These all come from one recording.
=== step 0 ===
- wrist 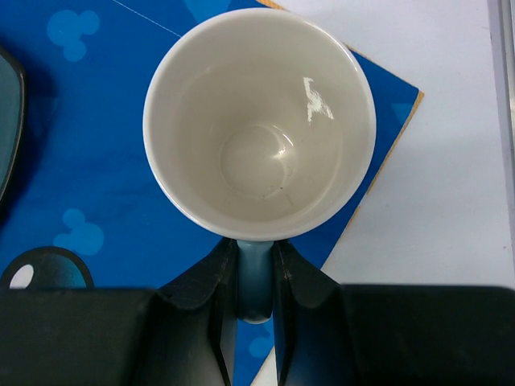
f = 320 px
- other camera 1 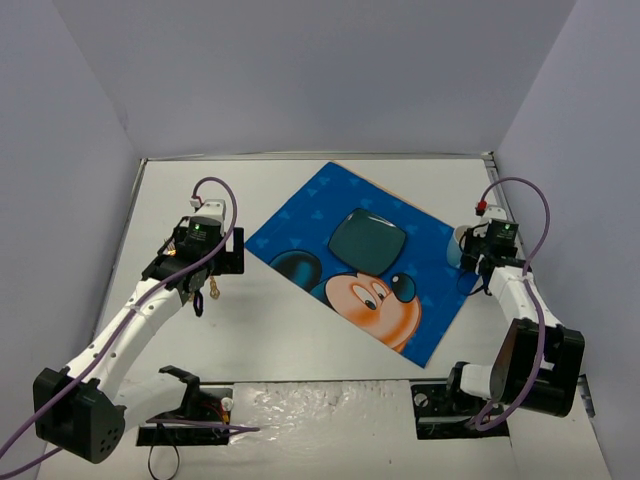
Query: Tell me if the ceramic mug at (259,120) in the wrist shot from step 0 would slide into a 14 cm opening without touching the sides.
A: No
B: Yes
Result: B: Yes
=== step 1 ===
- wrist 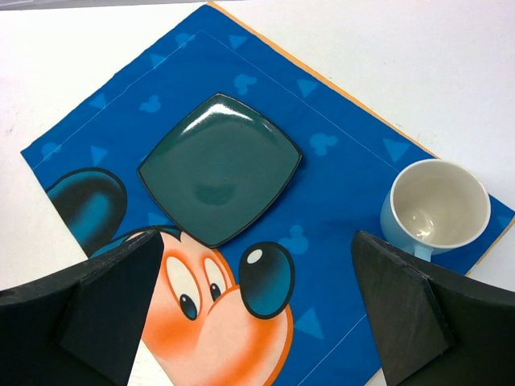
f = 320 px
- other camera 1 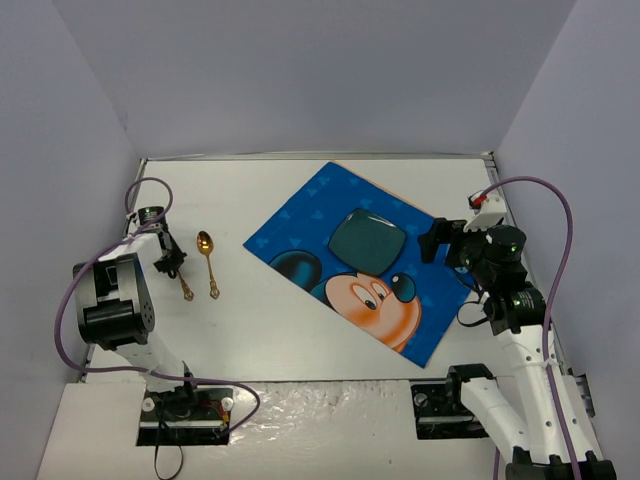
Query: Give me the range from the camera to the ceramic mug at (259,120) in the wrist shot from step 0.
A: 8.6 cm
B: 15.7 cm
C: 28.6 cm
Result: B: 15.7 cm
